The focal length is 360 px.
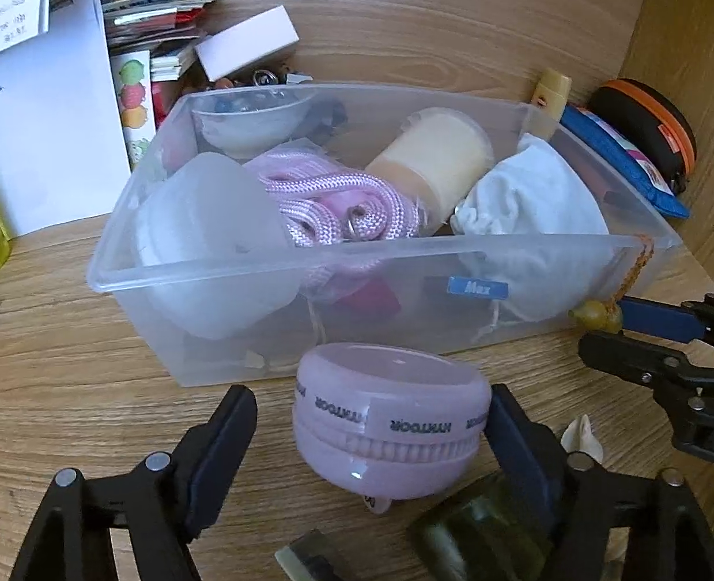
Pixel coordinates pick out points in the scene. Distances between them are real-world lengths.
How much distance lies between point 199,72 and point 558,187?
0.253m

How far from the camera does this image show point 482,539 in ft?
0.257

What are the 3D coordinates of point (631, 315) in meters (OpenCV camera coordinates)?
(0.149, 0.013, 0.150)

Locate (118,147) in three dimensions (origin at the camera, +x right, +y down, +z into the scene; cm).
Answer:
(-16.0, -9.5, 18.3)

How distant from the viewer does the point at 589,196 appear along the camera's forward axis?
0.166 meters

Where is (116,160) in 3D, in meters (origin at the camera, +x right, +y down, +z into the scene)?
(-0.164, -0.089, 0.189)

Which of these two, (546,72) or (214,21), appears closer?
(214,21)

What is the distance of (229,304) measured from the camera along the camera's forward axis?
10.2 cm

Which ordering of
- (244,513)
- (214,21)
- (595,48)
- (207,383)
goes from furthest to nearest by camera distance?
(595,48) → (214,21) → (207,383) → (244,513)

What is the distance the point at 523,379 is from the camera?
15.9 cm

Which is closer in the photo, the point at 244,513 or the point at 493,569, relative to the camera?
the point at 493,569

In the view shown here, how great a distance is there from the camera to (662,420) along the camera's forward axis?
14.2 cm

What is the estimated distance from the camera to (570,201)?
155 millimetres

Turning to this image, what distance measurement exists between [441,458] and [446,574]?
40 mm

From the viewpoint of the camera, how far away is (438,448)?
0.082 meters

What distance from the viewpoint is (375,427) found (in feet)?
0.265

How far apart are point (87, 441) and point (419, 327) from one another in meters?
0.156

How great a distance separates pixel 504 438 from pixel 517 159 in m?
0.154

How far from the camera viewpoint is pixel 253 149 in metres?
0.229

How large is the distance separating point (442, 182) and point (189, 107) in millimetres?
158

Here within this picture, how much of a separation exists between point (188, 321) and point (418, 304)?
7.9 cm

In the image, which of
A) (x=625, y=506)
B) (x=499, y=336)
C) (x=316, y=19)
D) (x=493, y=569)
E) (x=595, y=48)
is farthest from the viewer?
(x=595, y=48)

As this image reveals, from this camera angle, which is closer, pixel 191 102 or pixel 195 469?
pixel 195 469
